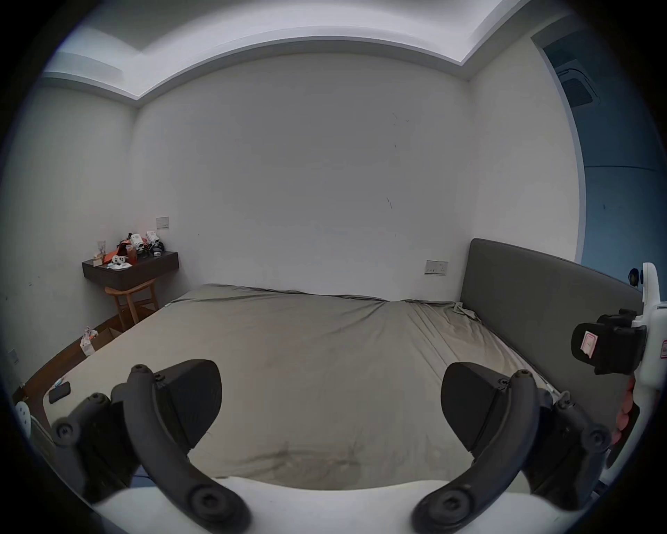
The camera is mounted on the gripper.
Say the depth of the spot at pixel (x=470, y=149).
1052 mm

Between the spot at pixel (x=413, y=414) and the spot at pixel (x=479, y=292), what's closest to the camera?
the spot at pixel (x=413, y=414)

Tell me how far into the scene the spot at pixel (x=168, y=217) sits, measured from the camera.
1227 mm

Estimate how far the spot at pixel (x=470, y=149) lies from the spot at pixel (x=487, y=265) in the physical scene.
855 mm

Give the depth of the spot at pixel (x=487, y=265) relative to the camera.
1005 mm

camera to the spot at pixel (x=256, y=177) distance pls
1162 mm

